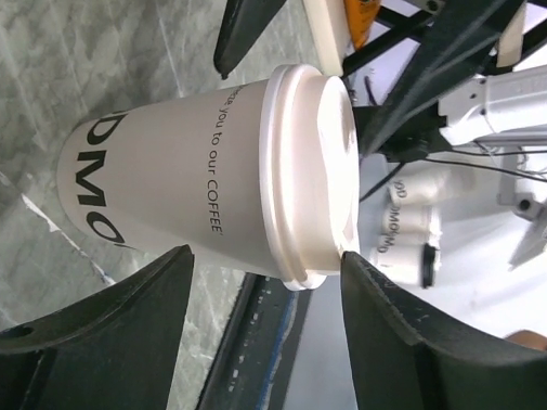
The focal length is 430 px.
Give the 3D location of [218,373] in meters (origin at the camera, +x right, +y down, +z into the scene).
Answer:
(-0.042, 0.128, 0.321)

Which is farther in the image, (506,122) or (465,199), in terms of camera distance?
(465,199)

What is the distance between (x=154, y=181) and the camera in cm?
15.7

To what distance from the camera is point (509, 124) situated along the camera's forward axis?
44.5 cm

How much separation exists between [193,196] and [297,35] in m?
0.360

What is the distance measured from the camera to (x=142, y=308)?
10.0 cm

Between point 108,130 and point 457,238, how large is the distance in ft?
4.240

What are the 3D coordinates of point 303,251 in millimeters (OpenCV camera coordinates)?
(10, 15, 138)

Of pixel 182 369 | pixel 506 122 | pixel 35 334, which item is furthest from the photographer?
pixel 506 122

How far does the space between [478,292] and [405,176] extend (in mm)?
738

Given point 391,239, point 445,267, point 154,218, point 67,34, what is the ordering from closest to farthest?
point 154,218
point 67,34
point 391,239
point 445,267

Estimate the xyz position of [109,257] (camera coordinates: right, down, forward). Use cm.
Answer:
(-8.5, 2.7, 22.0)

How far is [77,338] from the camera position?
0.235 ft

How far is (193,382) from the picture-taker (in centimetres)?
29.0

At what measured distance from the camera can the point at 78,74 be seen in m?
0.200

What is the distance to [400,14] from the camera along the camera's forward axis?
0.613 metres

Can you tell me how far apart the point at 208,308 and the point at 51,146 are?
0.165m

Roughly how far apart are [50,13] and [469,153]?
840mm

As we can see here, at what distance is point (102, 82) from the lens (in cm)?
21.3

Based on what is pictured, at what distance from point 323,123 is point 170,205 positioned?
6.2 cm

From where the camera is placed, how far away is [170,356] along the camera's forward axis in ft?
0.413

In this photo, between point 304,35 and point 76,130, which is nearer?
point 76,130

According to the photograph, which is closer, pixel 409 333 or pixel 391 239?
pixel 409 333
